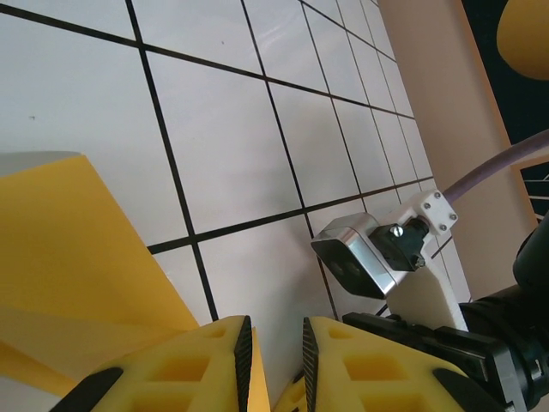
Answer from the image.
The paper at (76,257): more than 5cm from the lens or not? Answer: Yes
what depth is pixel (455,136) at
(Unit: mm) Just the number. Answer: 584
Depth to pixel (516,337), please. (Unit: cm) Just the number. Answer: 17
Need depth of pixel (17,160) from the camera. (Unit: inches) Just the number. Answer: 5
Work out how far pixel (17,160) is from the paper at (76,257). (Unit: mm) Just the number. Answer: 39
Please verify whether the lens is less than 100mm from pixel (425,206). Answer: No
